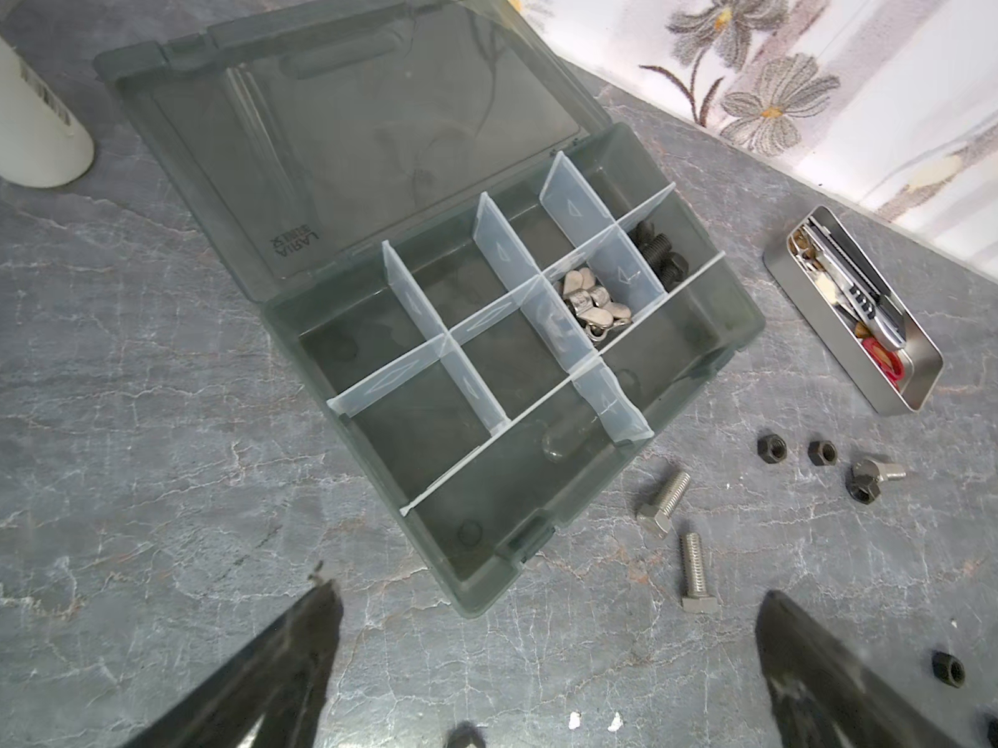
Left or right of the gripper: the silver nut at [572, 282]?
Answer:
right
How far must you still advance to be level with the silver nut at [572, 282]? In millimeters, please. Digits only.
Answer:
264
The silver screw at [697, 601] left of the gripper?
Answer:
no
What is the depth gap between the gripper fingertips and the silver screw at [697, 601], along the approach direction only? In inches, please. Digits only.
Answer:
5.1
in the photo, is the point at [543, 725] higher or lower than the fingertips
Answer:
lower
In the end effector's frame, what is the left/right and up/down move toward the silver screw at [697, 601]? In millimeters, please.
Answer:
108 right, 179 down
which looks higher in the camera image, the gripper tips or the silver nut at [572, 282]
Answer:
the silver nut at [572, 282]
